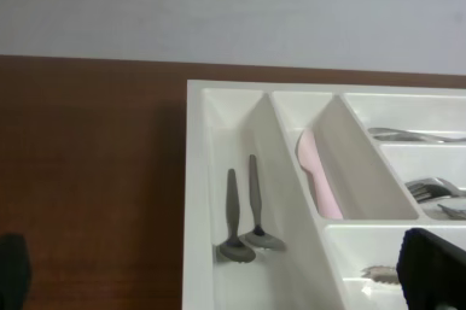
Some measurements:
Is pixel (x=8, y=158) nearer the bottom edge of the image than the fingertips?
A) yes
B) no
B
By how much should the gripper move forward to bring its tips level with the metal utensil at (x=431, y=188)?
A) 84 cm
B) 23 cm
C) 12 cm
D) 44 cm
B
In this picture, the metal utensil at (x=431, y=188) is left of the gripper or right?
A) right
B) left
A
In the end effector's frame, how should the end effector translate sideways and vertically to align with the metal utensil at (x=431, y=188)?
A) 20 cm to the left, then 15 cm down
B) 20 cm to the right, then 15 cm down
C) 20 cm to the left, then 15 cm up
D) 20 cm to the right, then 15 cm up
B
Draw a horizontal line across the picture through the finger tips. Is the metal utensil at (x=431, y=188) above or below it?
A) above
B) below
A
